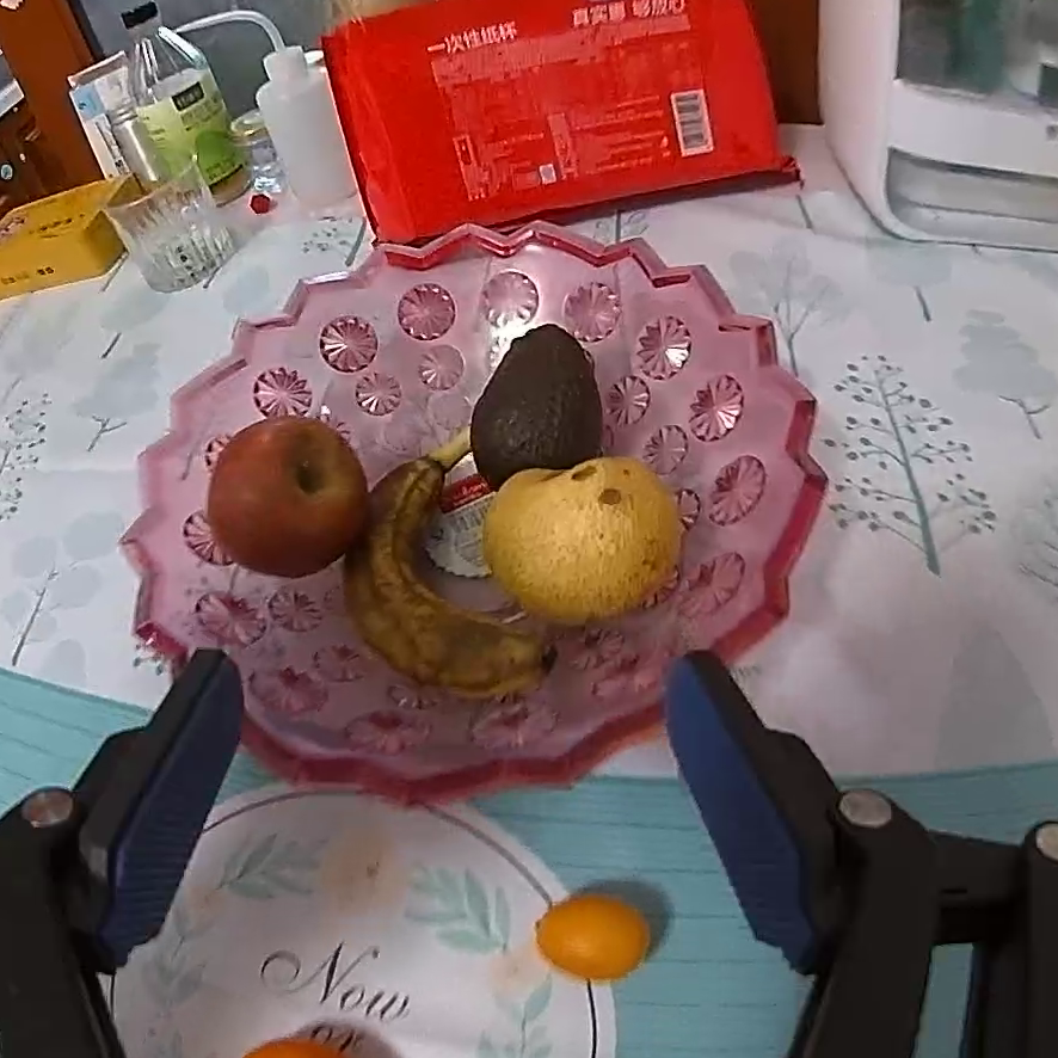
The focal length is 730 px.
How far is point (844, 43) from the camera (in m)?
0.357
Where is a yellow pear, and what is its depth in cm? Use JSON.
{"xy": [580, 535], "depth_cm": 23.4}
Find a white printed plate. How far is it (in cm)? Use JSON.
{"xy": [453, 899], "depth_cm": 23.1}
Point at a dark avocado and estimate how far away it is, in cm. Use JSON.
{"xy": [536, 392], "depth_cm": 30.3}
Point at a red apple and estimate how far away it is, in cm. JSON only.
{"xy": [288, 496], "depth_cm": 26.9}
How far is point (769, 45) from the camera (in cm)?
46.4
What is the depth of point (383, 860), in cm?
24.6
